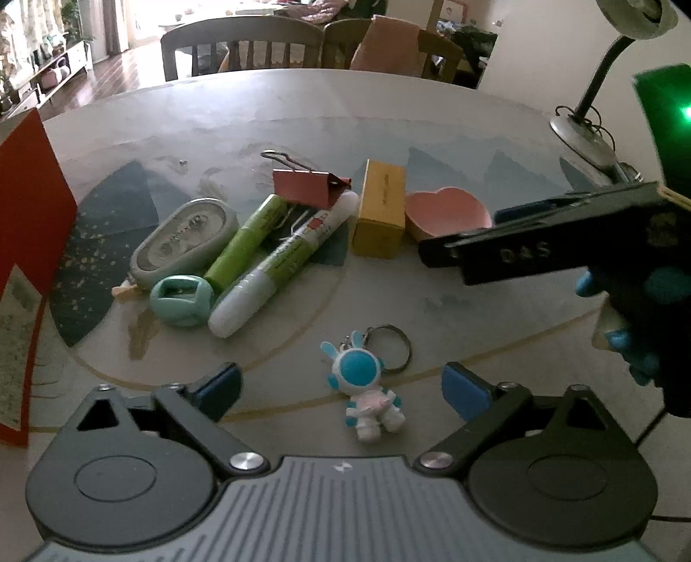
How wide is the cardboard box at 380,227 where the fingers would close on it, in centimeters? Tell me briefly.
Best guess: 2.9 cm.
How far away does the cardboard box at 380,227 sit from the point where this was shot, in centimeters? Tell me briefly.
About 20.2 cm.
